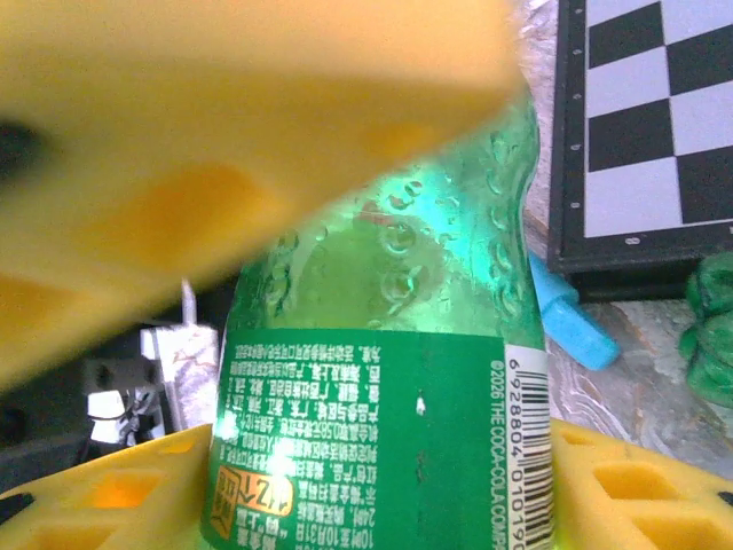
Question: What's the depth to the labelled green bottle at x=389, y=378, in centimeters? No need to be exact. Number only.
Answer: 6

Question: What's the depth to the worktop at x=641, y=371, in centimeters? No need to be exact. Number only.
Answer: 22

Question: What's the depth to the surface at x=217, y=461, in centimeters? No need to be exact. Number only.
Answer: 7

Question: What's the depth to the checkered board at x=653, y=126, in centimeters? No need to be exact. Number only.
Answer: 23

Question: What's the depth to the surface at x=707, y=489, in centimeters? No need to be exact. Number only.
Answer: 6

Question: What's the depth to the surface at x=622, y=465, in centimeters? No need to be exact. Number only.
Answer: 7

